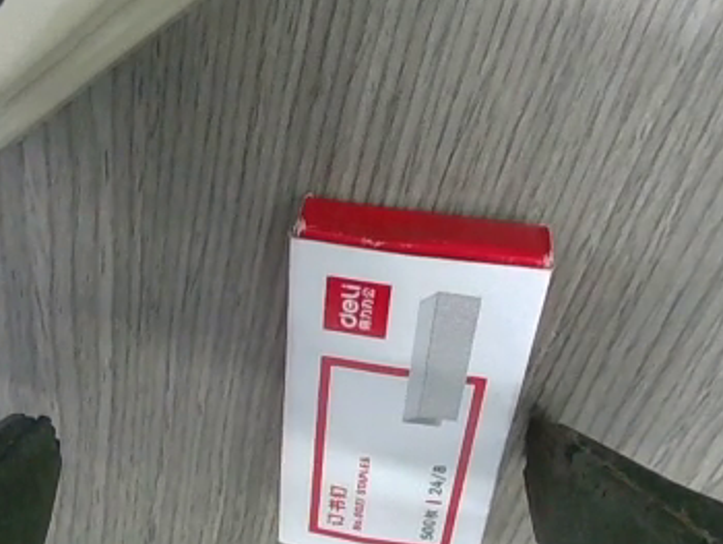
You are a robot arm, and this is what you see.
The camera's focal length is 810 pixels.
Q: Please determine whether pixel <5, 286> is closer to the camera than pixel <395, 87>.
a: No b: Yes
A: a
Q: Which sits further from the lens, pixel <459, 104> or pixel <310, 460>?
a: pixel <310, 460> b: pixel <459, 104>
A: a
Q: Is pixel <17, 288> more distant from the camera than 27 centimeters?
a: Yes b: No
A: b
